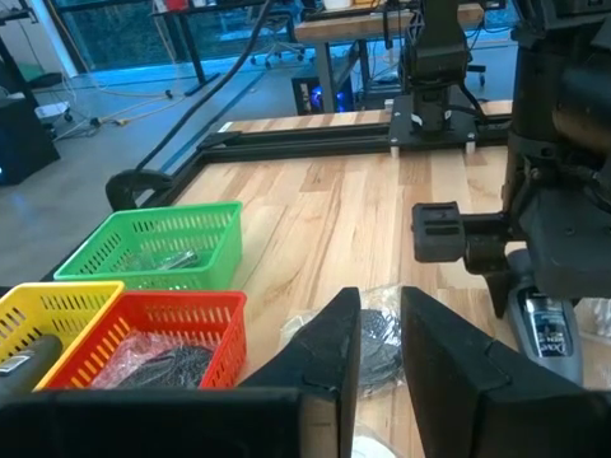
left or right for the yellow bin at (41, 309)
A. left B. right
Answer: A. left
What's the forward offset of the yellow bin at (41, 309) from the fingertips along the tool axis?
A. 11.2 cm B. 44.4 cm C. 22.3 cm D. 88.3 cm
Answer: C. 22.3 cm
